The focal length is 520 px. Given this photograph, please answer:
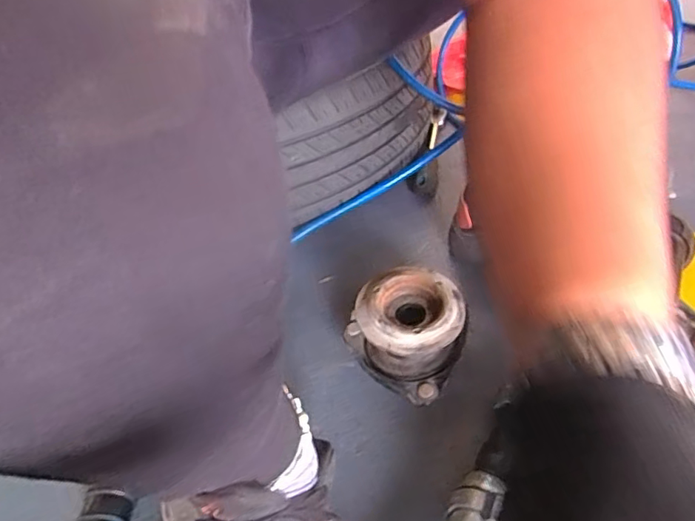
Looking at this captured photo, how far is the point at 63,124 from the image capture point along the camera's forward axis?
0.118m

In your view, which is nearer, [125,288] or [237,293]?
[125,288]

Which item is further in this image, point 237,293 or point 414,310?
point 414,310

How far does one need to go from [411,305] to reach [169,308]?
13.99 inches

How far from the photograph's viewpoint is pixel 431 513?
17.44 inches

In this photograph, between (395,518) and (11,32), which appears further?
(395,518)

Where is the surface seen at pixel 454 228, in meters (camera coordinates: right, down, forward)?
(0.132, -0.039, 0.606)

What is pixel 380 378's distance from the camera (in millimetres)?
491

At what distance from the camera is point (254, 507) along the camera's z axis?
1.153 feet

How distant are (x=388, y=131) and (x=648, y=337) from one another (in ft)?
1.855

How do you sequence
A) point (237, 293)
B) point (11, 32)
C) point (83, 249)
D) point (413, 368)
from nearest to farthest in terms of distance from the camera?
point (11, 32)
point (83, 249)
point (237, 293)
point (413, 368)

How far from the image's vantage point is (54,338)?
0.148 metres

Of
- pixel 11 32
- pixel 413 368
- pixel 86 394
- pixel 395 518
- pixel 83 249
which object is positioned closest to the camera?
pixel 11 32

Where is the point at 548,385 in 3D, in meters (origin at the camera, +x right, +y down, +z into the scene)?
(0.063, 0.039, 0.155)

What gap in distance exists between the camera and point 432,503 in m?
0.448

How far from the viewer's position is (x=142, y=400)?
0.193 m

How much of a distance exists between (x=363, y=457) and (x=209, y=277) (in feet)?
1.146

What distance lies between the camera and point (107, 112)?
123 millimetres

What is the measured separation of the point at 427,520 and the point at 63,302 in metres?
0.384

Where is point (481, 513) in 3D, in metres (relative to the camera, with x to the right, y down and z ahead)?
(0.100, 0.181, 0.375)

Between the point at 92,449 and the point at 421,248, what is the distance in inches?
19.91

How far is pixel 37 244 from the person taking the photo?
129 millimetres

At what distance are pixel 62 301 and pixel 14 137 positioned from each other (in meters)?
0.044
